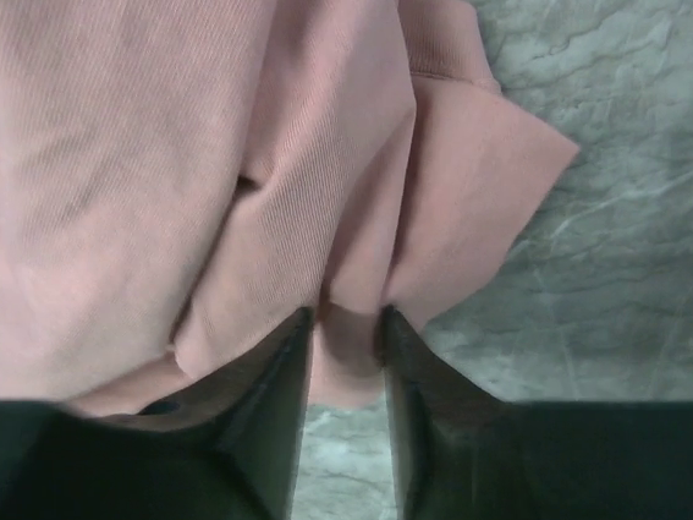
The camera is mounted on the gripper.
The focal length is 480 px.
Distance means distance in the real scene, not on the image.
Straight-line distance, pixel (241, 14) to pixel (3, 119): 5.6 centimetres.
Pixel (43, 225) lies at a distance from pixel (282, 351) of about 7.1 centimetres.
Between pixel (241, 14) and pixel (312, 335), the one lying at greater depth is pixel (312, 335).
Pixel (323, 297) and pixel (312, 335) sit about 1.7 centimetres from each other.
